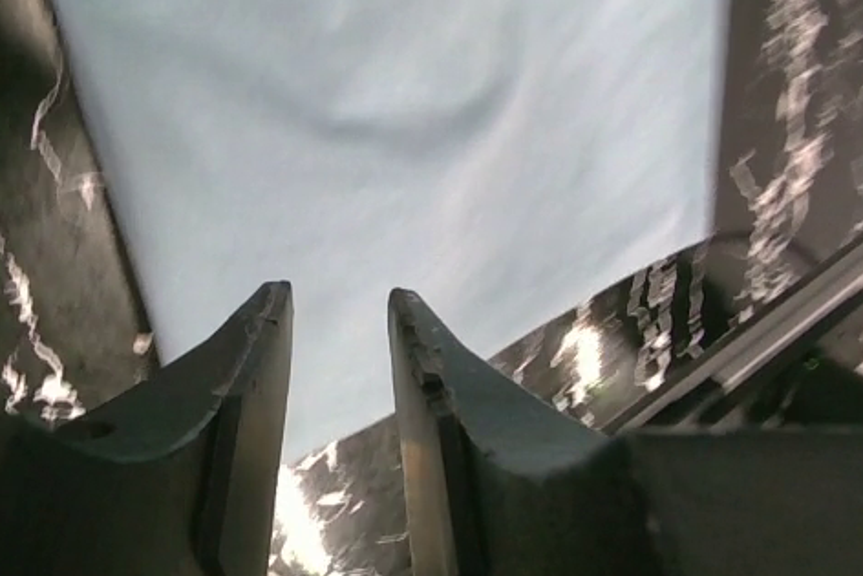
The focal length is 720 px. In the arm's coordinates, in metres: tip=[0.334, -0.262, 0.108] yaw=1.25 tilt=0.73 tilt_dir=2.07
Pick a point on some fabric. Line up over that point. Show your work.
Fabric: pixel (395, 44)
Going straight down, the gripper lands at: (183, 175)
Offset right in the picture ≈ 0.067 m
Offset up in the picture ≈ 0.039 m
Picture right, in the arm's axes = (cos(yaw), sin(yaw)) = (cos(1.25), sin(1.25)) = (0.315, 0.949)
Picture up, in the arm's axes = (-sin(yaw), cos(yaw)) = (-0.949, 0.315)
Move = offset right · picture right + offset up · picture up = 0.067 · (0.315, 0.949) + 0.039 · (-0.949, 0.315) = (-0.016, 0.076) m
Target = tip + move = (0.334, -0.262) + (-0.016, 0.076) = (0.318, -0.186) m
Distance to move = √((-0.016)² + 0.076²) = 0.078 m
Lined up before the move (within 0.02 m)? 0.078 ≥ 0.02, so no
